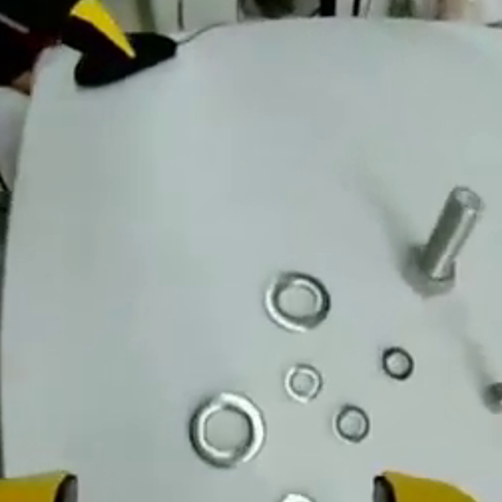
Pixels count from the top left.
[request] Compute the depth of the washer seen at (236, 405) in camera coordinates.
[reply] 196 millimetres
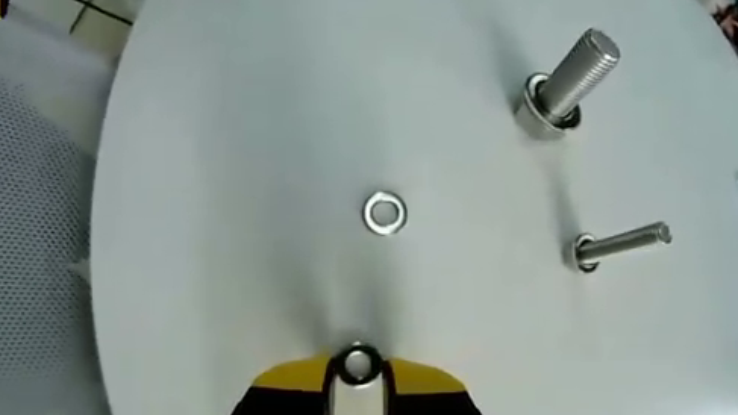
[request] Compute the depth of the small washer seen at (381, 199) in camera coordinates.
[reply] 136 millimetres
